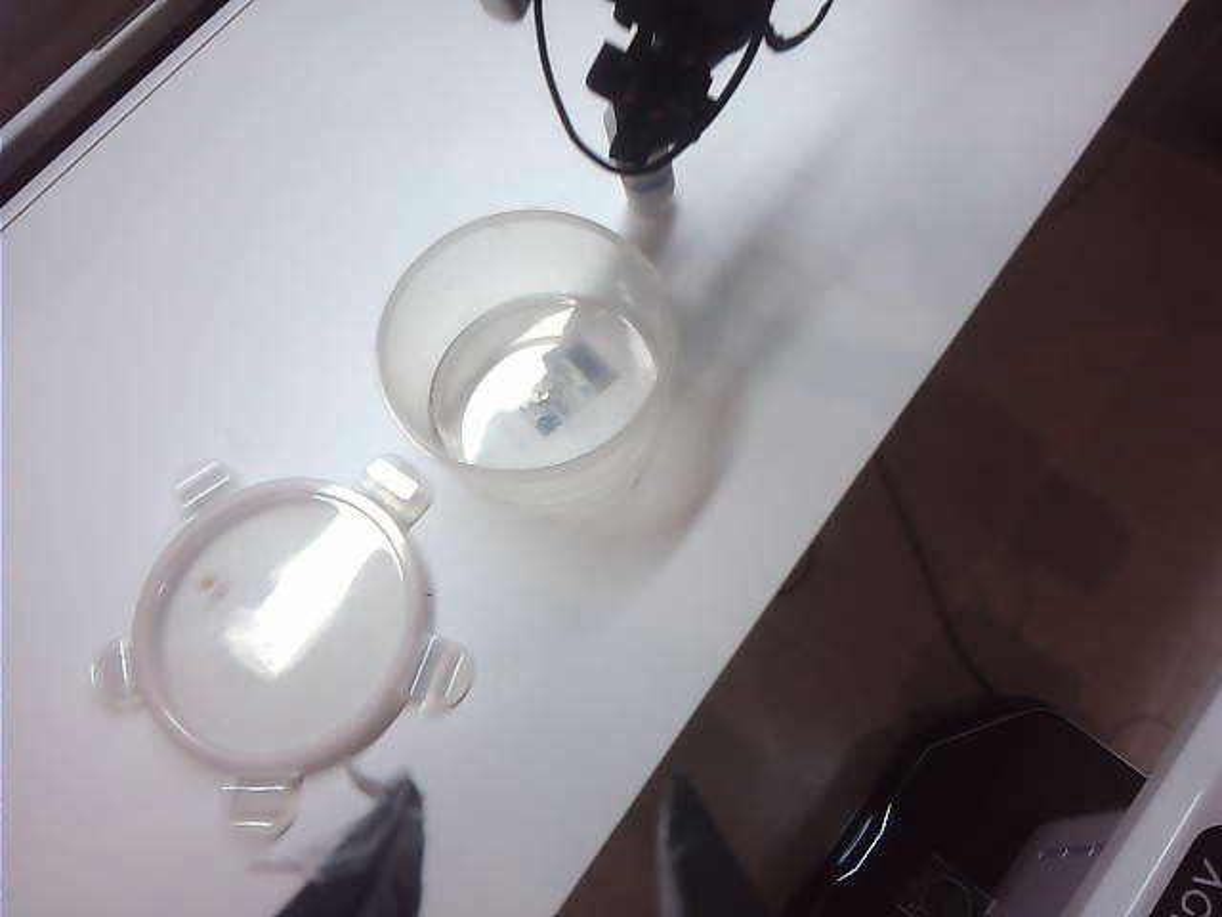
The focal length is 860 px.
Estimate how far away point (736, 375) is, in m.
0.514
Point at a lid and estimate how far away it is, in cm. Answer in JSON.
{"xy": [281, 644], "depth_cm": 47.1}
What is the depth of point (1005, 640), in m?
1.163
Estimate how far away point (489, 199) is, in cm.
56.7
